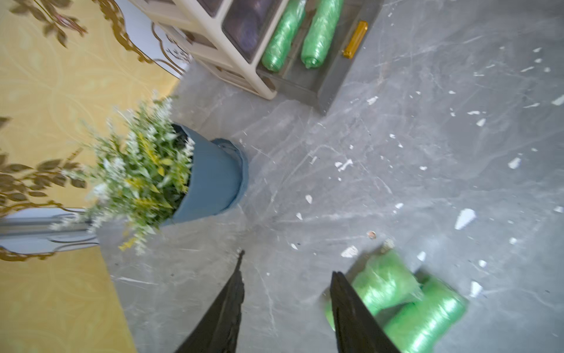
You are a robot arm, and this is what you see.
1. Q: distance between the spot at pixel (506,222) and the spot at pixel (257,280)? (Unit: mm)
325
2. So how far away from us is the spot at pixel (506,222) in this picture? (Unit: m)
0.21
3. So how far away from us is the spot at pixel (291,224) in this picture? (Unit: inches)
12
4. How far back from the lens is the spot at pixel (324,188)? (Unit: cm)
30
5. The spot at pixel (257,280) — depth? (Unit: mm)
317
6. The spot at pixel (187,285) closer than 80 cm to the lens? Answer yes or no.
yes
